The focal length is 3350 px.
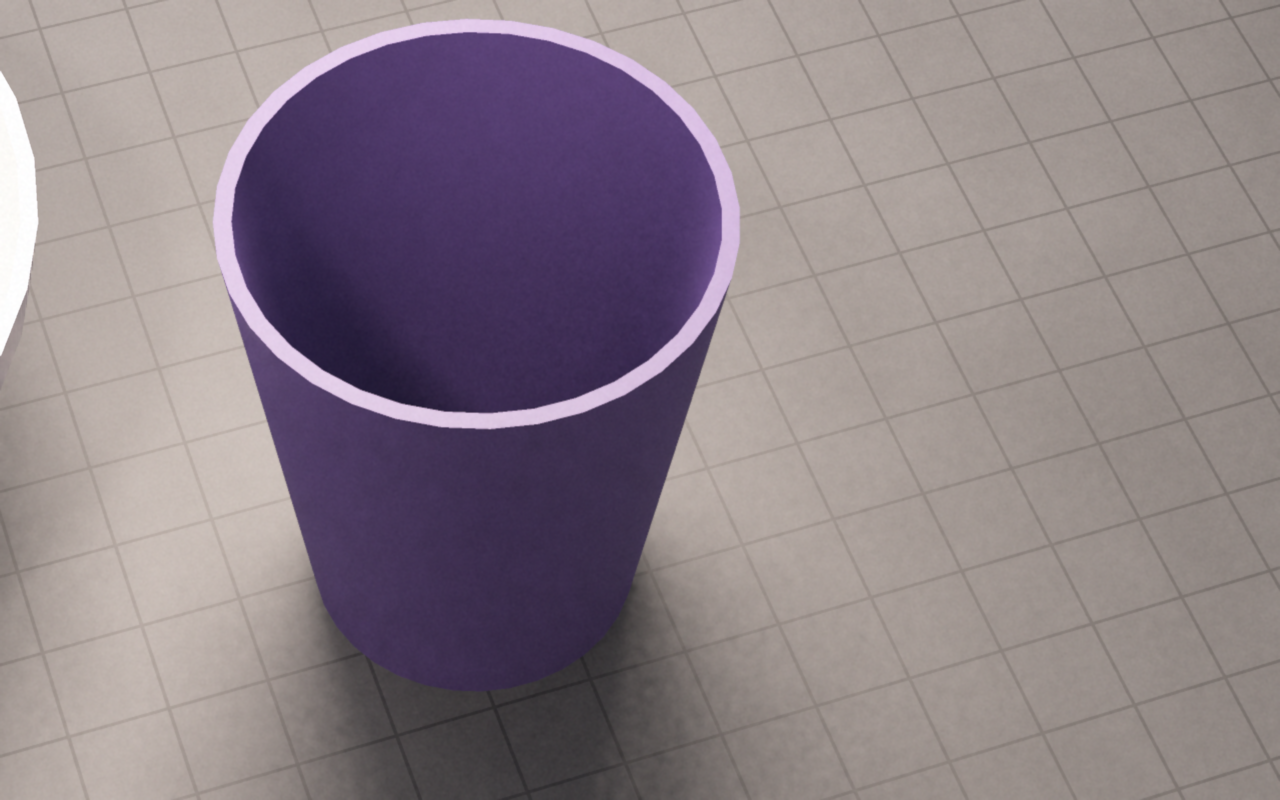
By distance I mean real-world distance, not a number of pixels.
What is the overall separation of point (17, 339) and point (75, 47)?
0.135m

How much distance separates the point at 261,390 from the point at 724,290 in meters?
0.082

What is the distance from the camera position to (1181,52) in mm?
732

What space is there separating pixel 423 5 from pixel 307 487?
17.8cm

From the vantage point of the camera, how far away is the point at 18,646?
63.0cm

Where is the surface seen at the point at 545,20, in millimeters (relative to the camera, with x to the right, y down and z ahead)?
(-21, -83, 729)

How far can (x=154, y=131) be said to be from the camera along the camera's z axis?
0.706 m

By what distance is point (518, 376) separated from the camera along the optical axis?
0.649m

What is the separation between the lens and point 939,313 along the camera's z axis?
0.687m

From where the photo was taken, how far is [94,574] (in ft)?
2.101

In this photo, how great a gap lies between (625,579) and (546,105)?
91 mm

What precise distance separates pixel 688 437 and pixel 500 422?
13.2cm

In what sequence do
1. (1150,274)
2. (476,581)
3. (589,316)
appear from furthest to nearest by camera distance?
(1150,274) → (589,316) → (476,581)

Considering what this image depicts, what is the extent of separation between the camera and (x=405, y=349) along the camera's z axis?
64.0 cm

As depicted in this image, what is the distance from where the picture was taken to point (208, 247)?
2.258ft

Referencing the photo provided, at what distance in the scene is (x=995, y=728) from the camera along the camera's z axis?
0.629 meters

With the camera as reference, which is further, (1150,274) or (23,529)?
(1150,274)

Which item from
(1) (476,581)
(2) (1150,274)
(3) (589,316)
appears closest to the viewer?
(1) (476,581)

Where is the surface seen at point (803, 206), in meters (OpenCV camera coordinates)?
(0.034, -0.041, 0.702)

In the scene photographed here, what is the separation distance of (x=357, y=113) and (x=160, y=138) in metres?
0.124

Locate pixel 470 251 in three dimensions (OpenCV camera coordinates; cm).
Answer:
(-3.2, -2.8, 62.6)

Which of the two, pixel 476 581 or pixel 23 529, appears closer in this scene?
pixel 476 581
